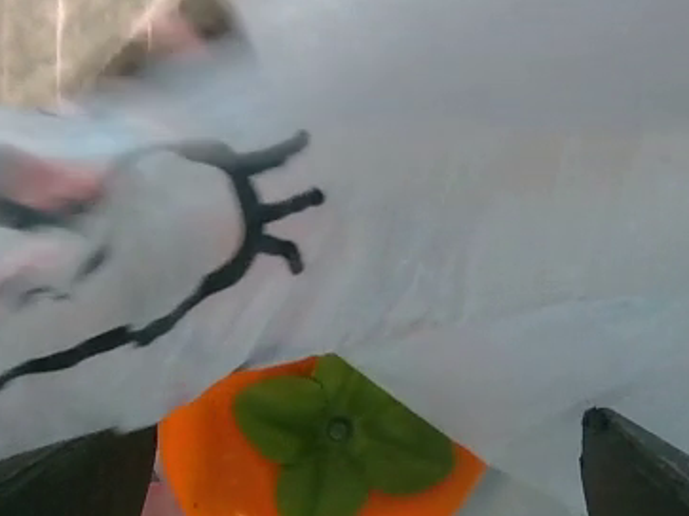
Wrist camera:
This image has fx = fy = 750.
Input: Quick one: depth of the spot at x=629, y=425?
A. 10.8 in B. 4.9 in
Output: B. 4.9 in
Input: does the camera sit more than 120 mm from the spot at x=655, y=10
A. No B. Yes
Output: B. Yes
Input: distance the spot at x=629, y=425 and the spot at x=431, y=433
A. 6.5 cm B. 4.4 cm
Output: A. 6.5 cm
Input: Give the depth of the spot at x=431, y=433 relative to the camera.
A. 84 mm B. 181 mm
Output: B. 181 mm
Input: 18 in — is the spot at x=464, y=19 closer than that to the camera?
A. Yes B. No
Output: A. Yes
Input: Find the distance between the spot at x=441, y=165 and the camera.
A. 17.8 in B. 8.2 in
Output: B. 8.2 in
